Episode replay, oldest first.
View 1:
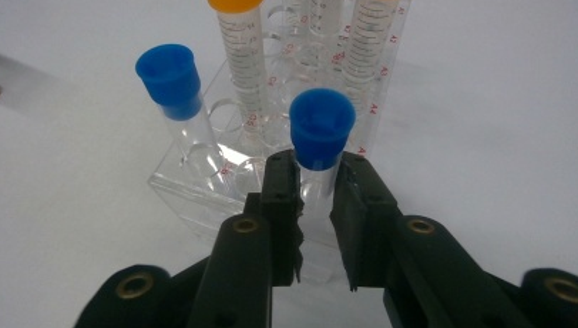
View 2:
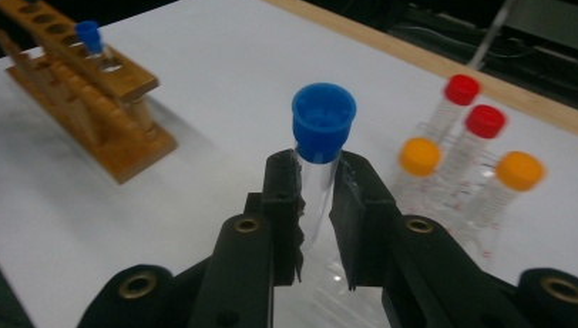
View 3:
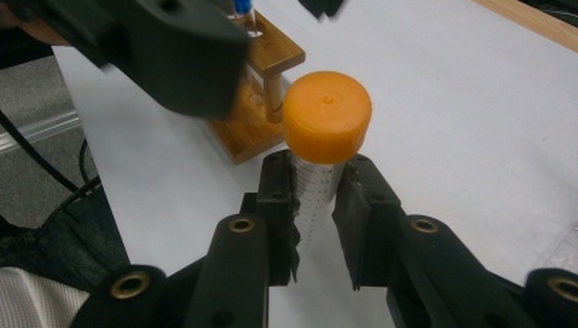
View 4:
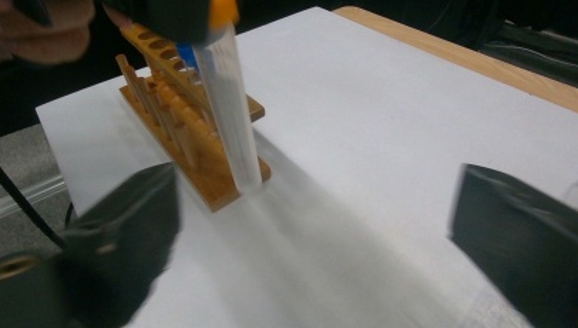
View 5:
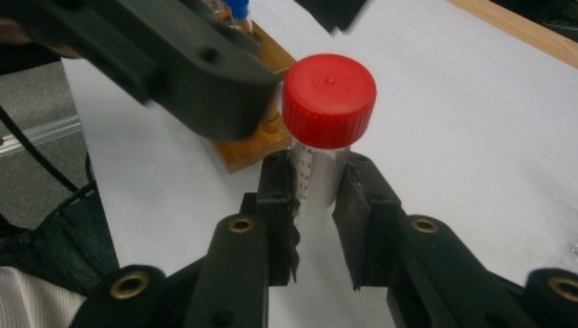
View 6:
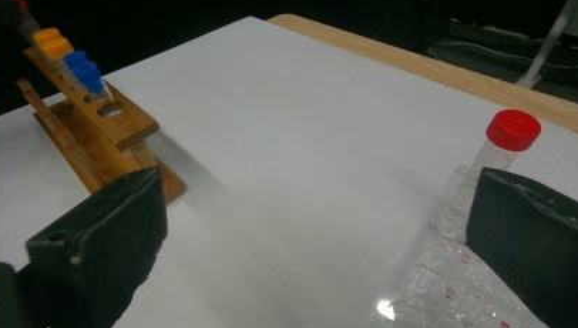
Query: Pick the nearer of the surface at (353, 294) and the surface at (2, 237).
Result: The surface at (353, 294)
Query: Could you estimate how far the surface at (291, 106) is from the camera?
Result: 39.1 centimeters
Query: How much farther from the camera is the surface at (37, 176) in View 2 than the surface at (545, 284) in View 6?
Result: 22.0 centimeters
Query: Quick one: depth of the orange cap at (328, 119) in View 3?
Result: 5.6 centimeters
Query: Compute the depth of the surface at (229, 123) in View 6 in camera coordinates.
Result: 37.2 centimeters
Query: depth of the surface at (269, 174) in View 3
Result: 8.7 centimeters
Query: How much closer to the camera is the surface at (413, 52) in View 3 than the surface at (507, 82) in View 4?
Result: 9.1 centimeters
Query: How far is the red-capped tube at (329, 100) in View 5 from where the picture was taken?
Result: 5.5 centimeters
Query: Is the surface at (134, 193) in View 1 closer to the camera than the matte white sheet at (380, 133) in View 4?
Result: Yep
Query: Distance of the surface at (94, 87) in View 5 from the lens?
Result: 32.4 centimeters
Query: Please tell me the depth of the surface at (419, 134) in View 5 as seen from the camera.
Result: 29.3 centimeters
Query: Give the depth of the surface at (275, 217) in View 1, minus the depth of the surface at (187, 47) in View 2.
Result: -37.3 centimeters
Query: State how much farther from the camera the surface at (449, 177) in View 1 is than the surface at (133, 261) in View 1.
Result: 2.8 centimeters
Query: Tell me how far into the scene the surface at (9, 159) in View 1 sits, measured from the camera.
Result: 20.6 centimeters
